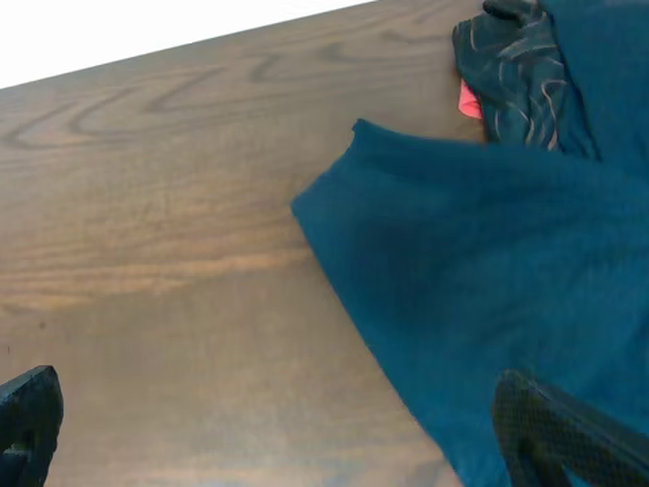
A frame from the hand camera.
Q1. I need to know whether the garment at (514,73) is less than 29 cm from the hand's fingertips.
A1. nope

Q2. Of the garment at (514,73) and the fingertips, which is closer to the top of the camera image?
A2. the garment at (514,73)

